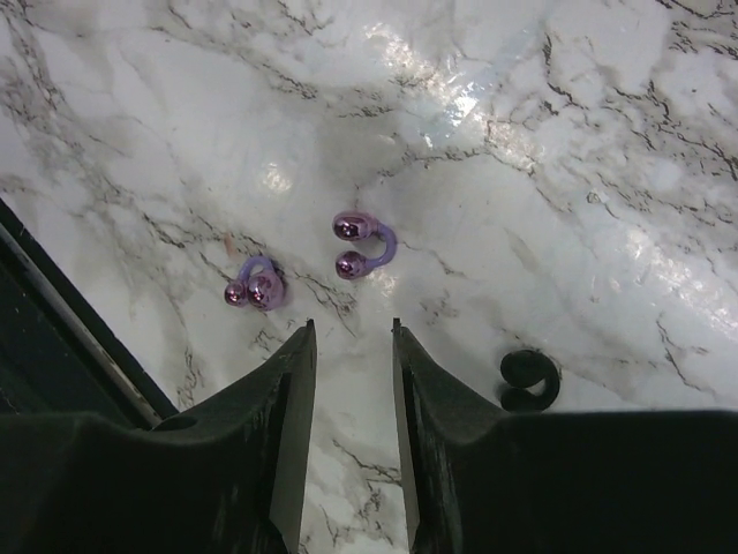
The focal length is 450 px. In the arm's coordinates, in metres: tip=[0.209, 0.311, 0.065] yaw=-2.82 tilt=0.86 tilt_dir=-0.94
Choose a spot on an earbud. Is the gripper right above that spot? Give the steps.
Earbud: at (260, 289)
Where the gripper would land: (396, 317)
Offset right in the image: about -0.059 m
Offset up in the image: about 0.012 m
Image right, in the arm's axes = (cos(yaw), sin(yaw)) = (cos(-2.82), sin(-2.82)) = (-0.949, -0.316)
Image up, in the arm's axes = (-sin(yaw), cos(yaw)) = (0.316, -0.949)
Move = offset right * image right + offset up * image up = -0.059 * (-0.949, -0.316) + 0.012 * (0.316, -0.949) = (0.060, 0.007) m
Goal = tip + move = (0.209, 0.311) + (0.060, 0.007) = (0.269, 0.318) m
Length of the move = sqrt(0.060^2 + 0.007^2) = 0.060 m
Lined up (within 0.02 m)? 0.060 >= 0.02, so no
